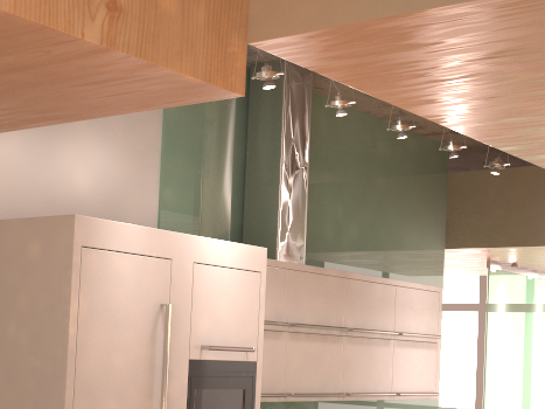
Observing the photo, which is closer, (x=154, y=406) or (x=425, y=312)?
(x=154, y=406)

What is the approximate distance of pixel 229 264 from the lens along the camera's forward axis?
4.63 metres

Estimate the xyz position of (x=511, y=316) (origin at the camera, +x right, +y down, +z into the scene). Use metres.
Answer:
(2.02, 0.94, 8.65)

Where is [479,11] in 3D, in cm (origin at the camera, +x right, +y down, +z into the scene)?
(59, -55, 303)

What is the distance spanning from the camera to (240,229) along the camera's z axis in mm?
5820

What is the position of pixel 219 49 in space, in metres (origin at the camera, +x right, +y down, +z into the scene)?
(-0.17, -0.49, 3.34)

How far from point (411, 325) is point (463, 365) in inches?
238

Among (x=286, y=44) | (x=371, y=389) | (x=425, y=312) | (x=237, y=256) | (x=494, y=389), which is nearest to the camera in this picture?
(x=286, y=44)

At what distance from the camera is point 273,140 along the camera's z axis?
5724mm

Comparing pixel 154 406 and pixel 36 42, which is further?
pixel 154 406

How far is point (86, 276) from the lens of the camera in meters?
3.96

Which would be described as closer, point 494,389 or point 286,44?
point 286,44

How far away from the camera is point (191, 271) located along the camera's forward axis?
14.5 feet

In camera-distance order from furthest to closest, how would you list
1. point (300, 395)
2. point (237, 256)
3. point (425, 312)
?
point (425, 312)
point (300, 395)
point (237, 256)

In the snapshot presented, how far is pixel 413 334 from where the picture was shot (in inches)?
253

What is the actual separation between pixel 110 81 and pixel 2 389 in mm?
1466

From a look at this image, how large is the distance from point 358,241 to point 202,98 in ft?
11.3

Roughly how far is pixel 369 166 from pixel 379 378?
149 centimetres

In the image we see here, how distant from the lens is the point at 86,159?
496 cm

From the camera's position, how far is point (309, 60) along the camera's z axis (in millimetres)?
3602

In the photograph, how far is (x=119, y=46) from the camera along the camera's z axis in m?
2.99

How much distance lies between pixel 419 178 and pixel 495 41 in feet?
13.7

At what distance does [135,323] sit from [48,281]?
40 cm
